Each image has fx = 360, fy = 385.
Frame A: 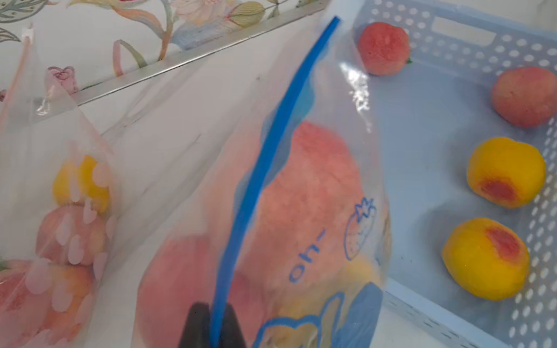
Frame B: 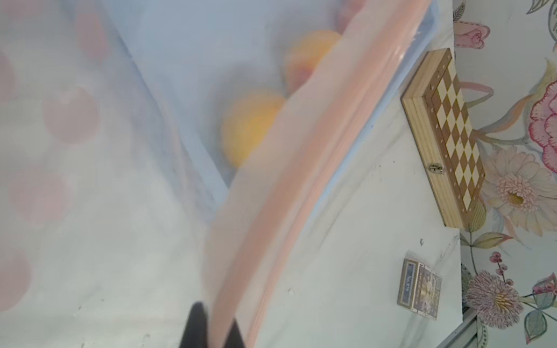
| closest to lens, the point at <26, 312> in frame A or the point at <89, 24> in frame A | The point at <26, 312> in frame A. |
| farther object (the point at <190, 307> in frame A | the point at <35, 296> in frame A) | The point at <35, 296> in frame A. |
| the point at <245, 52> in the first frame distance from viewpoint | 20.8 in. |
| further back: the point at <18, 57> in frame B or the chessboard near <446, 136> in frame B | The chessboard near <446, 136> in frame B. |
